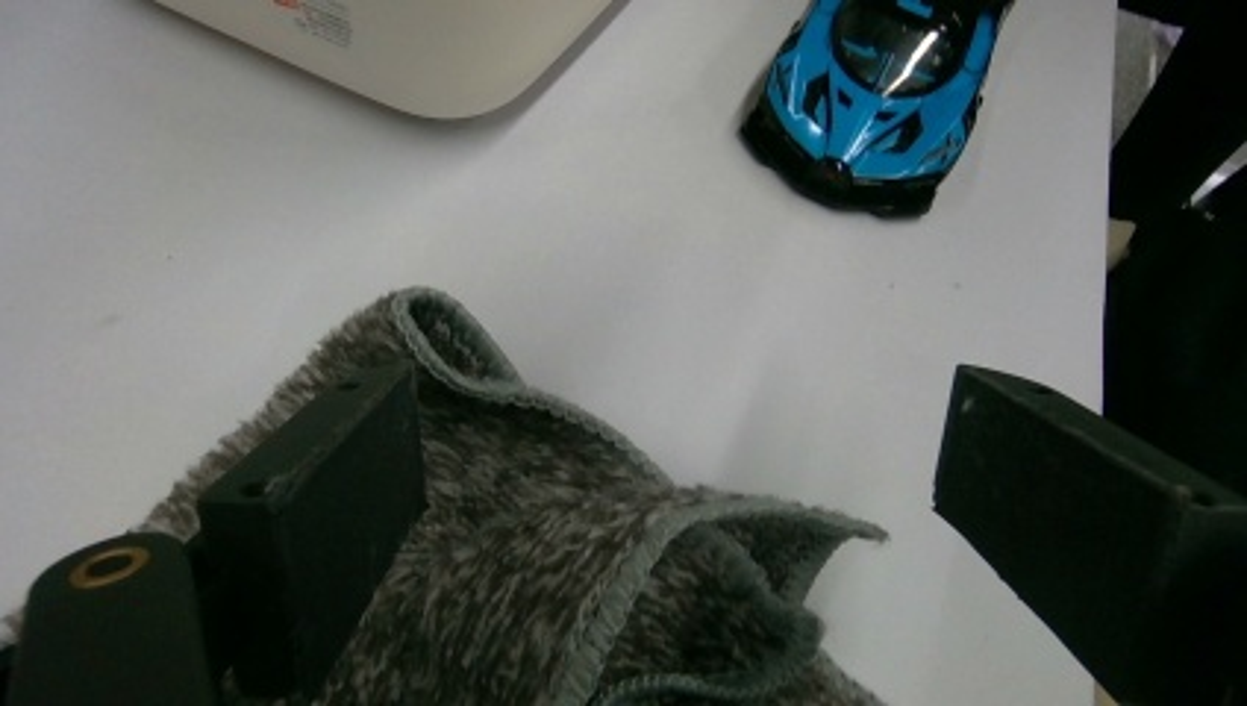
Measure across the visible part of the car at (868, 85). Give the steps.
Real size ≈ 6.5 cm
Edge pixels: (778, 55), (973, 121)
Size in pixels = √((973 − 778)² + (121 − 55)²) = 206 px
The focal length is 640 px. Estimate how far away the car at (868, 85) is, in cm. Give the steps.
Depth = focal length × real size ÷ size in pixels = 640 × 6.5 ÷ 206 = 20.2 cm
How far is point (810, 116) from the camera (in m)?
0.200
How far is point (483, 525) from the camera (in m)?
0.121
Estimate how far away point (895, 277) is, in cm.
19.6
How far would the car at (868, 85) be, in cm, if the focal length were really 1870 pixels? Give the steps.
Depth = focal length × real size ÷ size in pixels = 1870 × 6.5 ÷ 206 = 59.0 cm
